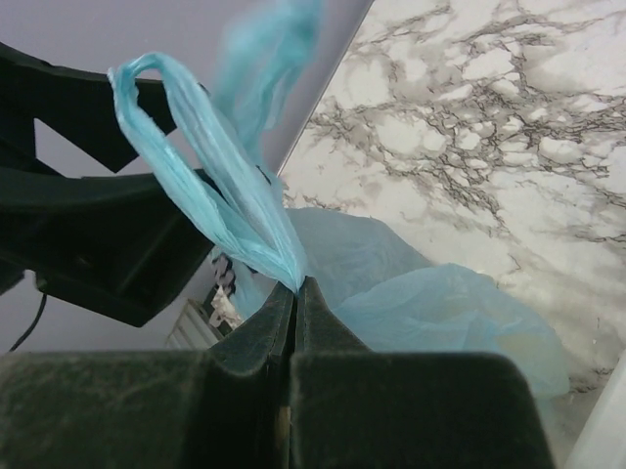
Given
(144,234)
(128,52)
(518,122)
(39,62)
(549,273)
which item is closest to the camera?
(144,234)

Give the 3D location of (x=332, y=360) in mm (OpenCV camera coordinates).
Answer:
(1, 11, 34)

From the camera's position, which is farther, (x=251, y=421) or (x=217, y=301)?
(x=217, y=301)

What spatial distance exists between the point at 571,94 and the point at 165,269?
0.395 metres

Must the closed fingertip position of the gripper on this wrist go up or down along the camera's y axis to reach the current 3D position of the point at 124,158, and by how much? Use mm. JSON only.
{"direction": "up", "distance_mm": 68}

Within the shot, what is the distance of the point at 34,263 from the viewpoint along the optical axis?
0.411 feet

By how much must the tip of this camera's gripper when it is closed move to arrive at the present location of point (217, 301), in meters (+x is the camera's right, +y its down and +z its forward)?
(-0.157, 0.089, 0.491)

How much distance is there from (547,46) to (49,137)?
592 millimetres

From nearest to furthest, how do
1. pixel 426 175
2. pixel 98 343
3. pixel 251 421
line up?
pixel 251 421, pixel 426 175, pixel 98 343

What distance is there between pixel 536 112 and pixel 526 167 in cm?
6.0

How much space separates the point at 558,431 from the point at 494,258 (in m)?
0.146

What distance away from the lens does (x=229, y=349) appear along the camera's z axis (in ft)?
0.267

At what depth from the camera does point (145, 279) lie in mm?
161

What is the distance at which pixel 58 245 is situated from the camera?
0.139m

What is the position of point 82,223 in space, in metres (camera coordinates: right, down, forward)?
(-0.084, -0.005, 0.138)

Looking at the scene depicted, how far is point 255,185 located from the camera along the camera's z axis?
134 millimetres

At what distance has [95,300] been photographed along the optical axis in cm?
14.6

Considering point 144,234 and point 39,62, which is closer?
point 144,234

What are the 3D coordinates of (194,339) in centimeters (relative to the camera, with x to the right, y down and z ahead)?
(-20.2, 17.1, 63.6)

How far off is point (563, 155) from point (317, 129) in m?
0.358

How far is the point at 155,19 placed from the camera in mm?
508

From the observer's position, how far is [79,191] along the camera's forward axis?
127 millimetres

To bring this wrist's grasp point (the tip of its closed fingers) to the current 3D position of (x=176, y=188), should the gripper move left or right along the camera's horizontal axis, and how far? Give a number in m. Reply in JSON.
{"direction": "left", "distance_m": 0.044}

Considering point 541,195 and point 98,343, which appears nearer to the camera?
point 541,195

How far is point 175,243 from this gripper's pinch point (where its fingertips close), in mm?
57

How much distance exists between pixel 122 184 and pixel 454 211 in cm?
34.2

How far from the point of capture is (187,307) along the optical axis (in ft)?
2.238
